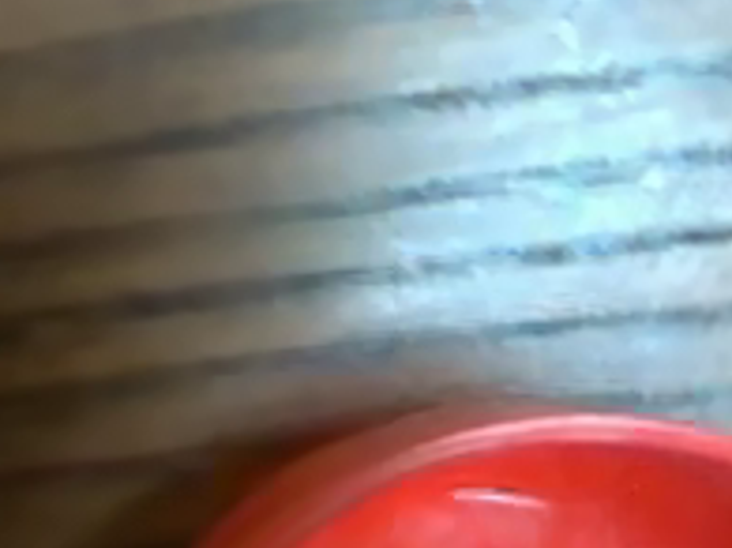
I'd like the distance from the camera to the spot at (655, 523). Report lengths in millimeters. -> 100 millimeters
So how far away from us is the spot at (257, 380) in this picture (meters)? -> 0.103 meters
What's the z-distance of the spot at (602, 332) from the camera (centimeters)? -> 10.6 centimeters
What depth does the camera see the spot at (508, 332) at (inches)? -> 4.2 inches
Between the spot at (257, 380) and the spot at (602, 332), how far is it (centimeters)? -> 2.9 centimeters
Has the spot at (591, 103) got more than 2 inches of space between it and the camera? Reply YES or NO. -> YES
